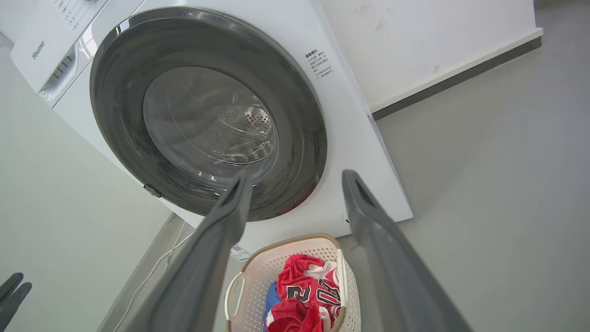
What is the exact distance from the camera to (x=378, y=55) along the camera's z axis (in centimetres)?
89.6

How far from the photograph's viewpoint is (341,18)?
0.84 meters

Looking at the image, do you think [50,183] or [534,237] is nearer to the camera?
[534,237]

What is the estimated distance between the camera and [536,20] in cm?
88.3

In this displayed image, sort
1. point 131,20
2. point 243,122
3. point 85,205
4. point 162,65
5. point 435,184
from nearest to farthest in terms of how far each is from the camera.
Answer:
1. point 131,20
2. point 162,65
3. point 243,122
4. point 435,184
5. point 85,205

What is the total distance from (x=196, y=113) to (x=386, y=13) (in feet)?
2.50

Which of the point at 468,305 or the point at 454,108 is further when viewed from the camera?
the point at 454,108

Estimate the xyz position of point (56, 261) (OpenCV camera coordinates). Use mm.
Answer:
(-973, 402, 900)

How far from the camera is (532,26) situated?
78.6 centimetres

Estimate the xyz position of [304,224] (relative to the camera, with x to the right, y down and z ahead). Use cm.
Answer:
(3.4, 17.3, 65.2)

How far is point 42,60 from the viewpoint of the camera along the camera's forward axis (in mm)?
445

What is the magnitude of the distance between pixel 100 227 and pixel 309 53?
127.6 cm

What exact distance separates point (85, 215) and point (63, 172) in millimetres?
220

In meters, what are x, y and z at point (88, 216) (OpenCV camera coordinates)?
(-0.955, 0.249, 1.046)

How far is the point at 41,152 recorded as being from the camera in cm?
95.7

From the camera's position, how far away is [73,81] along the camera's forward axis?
18.08 inches

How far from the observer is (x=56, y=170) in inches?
38.85

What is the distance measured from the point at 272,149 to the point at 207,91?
18.2 centimetres

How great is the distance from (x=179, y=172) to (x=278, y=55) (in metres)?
0.40

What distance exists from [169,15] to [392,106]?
3.025ft

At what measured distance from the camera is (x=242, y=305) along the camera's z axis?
0.58 metres

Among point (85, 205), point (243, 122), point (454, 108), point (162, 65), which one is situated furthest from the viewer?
point (85, 205)

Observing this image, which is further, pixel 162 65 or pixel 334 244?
pixel 334 244
